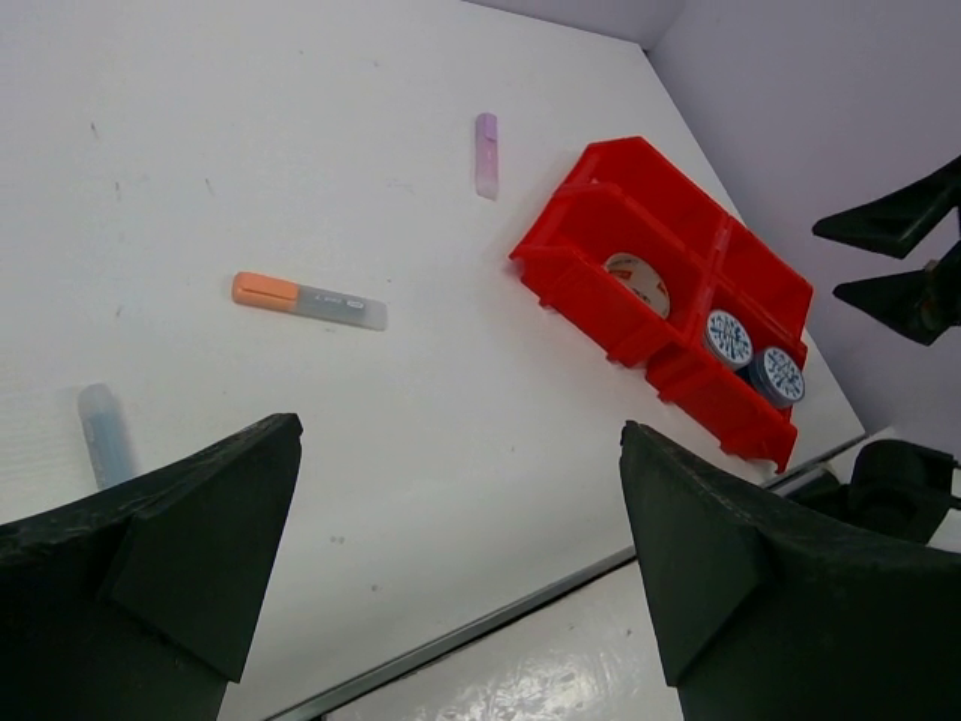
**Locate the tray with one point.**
(578, 271)

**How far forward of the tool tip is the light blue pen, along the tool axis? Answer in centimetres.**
10.6

